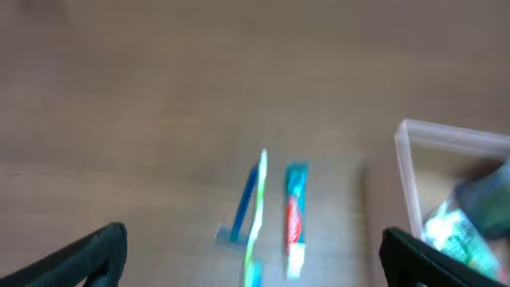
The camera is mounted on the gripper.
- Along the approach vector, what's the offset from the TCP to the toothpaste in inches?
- That'd be 10.6 inches.
